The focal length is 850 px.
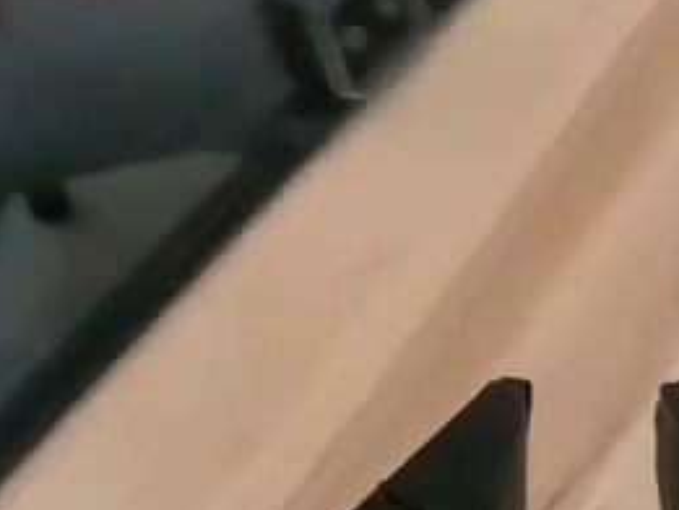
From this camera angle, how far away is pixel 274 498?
0.25 meters

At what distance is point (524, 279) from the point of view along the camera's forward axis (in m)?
0.27

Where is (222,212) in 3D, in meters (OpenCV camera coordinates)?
(-0.037, -0.014, 0.301)

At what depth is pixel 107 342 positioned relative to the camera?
288 mm

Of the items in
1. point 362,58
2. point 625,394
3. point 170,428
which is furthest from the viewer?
point 362,58

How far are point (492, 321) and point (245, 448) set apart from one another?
0.08m

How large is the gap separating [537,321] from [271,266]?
88 millimetres

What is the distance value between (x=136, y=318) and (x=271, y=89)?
98 mm

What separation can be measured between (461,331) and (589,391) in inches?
1.71

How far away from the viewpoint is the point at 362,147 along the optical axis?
0.996ft

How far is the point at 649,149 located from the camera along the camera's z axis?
280mm

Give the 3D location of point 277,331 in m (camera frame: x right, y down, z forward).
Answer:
(-0.018, 0.024, 0.274)

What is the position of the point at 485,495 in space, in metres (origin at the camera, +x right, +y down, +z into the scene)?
(0.013, 0.021, 0.072)

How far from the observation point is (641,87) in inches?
11.58

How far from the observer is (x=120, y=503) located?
257 mm

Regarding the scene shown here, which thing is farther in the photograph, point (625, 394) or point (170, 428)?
point (170, 428)

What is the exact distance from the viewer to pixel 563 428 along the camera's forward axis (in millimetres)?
239

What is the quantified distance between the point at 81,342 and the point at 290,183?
0.08 m

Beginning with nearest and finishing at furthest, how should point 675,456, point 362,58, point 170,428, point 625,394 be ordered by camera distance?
point 675,456, point 625,394, point 170,428, point 362,58

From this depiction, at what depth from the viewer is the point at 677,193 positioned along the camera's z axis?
269 mm

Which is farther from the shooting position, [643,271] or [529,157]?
[529,157]

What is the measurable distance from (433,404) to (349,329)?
0.04m

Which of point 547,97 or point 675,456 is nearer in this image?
point 675,456
